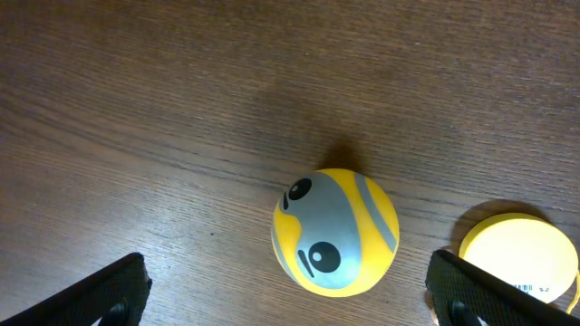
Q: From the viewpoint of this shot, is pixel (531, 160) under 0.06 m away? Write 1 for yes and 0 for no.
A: 0
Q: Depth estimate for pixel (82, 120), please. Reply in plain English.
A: The depth is 0.192 m.
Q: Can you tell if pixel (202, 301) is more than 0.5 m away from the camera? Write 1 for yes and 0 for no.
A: 0
